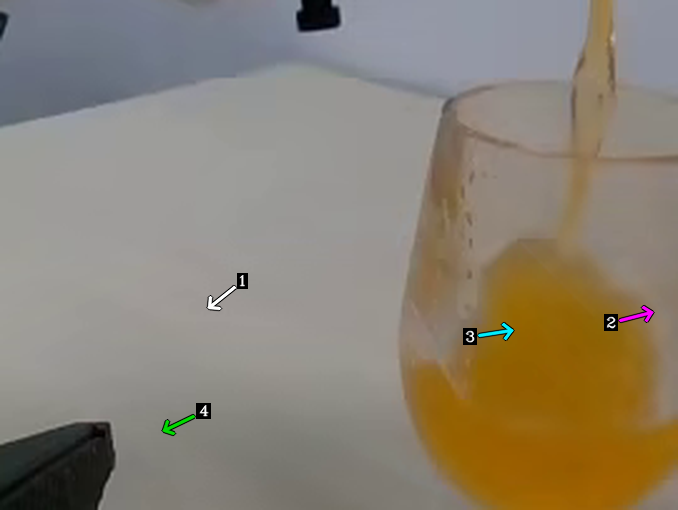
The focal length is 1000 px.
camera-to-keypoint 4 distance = 16.1 inches
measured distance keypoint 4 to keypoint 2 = 10.3 inches
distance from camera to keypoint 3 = 7.6 inches
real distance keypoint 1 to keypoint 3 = 13.3 inches
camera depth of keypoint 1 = 20.2 inches
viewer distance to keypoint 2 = 7.5 inches
